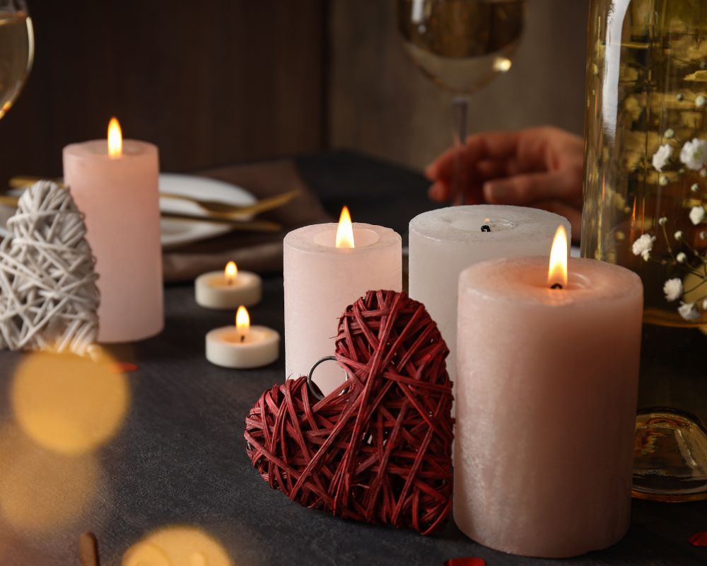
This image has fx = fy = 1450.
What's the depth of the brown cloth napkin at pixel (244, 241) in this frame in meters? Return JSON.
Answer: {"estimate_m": 0.996}
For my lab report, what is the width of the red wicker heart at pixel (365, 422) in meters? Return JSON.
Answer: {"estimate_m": 0.102}
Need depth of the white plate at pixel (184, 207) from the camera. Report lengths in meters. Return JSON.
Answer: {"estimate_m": 1.043}
